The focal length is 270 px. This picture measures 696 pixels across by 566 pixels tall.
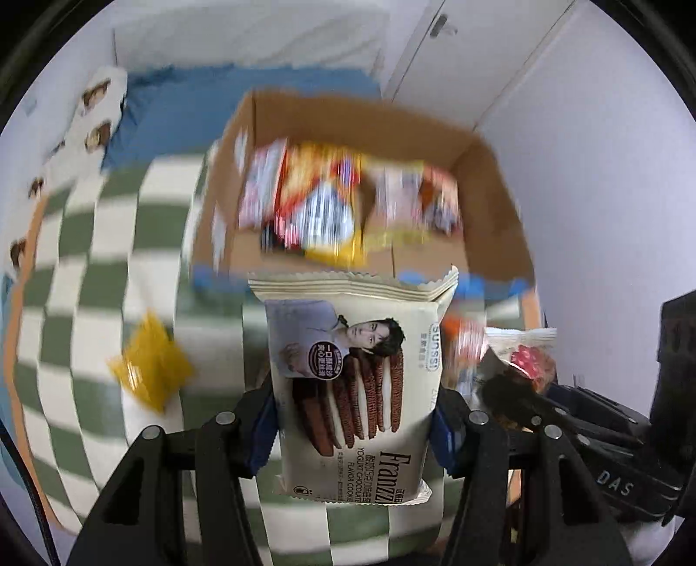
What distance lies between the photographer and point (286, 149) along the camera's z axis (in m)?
0.304

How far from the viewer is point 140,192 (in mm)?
243

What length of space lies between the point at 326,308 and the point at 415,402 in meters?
0.045

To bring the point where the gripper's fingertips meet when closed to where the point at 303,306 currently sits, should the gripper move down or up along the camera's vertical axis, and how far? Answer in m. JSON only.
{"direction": "up", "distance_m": 0.031}

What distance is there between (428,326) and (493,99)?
2.226 metres

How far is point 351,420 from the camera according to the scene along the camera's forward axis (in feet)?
0.283

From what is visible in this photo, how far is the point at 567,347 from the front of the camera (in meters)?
1.270

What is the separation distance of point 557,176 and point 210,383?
6.327ft

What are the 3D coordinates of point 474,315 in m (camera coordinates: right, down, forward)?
(0.165, 0.027, 0.324)

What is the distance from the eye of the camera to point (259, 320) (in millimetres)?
275

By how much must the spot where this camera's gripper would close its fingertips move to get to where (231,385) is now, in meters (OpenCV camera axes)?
(-0.122, 0.059, 0.116)

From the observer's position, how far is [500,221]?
0.975 feet

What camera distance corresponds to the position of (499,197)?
0.972ft

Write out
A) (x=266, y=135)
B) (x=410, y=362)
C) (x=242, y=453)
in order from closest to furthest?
1. (x=242, y=453)
2. (x=410, y=362)
3. (x=266, y=135)

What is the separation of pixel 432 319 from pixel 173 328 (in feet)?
0.869

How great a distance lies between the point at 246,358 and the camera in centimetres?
25.9

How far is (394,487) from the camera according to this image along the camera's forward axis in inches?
3.44

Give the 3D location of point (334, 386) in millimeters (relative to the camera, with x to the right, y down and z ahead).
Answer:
(-5, 31, 86)

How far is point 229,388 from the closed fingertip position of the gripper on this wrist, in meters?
0.179

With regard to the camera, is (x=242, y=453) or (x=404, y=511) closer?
(x=242, y=453)

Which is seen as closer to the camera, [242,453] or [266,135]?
[242,453]

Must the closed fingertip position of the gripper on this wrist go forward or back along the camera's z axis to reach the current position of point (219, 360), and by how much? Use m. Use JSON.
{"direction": "forward", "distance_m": 0.118}

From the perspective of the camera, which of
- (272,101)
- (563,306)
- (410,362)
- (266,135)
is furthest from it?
(563,306)

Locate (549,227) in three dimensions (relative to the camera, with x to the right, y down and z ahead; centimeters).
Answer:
(130.1, -43.6, 133.9)

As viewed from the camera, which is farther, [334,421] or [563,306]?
[563,306]

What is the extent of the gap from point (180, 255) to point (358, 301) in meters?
0.260

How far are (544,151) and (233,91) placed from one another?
1.831 m
